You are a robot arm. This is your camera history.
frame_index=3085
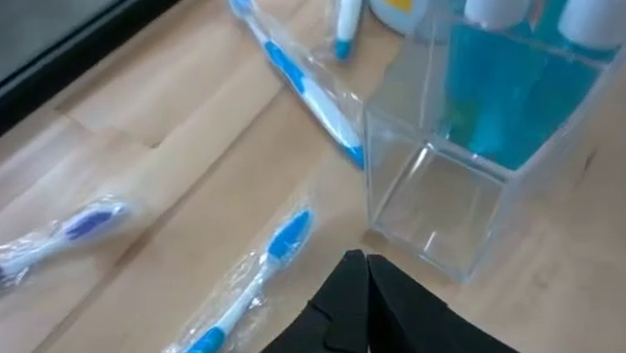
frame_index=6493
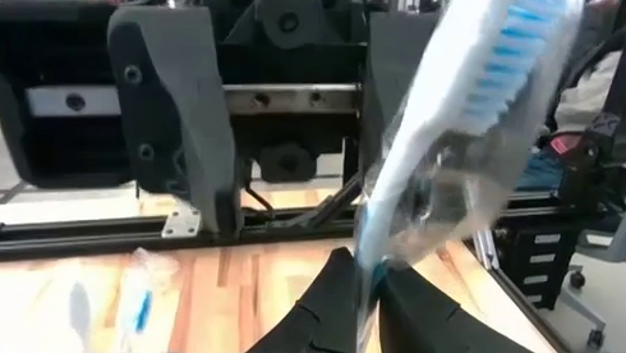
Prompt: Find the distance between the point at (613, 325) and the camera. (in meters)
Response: 1.542 m.

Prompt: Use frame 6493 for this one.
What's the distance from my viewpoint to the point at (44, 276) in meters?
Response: 0.533 m.

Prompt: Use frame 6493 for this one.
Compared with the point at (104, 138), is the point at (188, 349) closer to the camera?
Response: No.

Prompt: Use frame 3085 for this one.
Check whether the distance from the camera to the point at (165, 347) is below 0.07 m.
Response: No.

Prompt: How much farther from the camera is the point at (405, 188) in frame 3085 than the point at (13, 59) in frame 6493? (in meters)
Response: 0.073 m.

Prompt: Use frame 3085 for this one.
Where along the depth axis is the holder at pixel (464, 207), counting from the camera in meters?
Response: 0.192 m.

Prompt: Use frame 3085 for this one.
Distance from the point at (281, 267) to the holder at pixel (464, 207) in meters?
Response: 0.090 m.

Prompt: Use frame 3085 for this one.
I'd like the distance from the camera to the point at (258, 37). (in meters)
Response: 0.280 m.

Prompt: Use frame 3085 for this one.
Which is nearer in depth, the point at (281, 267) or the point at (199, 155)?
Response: The point at (281, 267).

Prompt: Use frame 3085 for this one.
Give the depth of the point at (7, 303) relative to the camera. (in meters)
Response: 0.189 m.

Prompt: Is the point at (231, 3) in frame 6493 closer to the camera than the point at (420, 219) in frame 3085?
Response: Yes.

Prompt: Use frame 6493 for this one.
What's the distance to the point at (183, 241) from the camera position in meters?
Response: 0.589 m.

